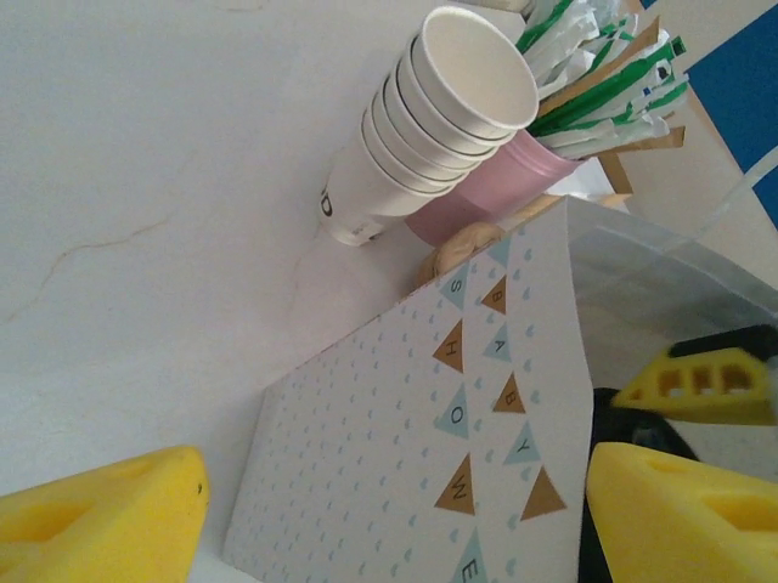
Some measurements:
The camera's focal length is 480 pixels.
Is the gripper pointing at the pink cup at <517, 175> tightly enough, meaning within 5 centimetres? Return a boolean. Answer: false
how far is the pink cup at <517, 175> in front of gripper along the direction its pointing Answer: About 315 millimetres, forward only.
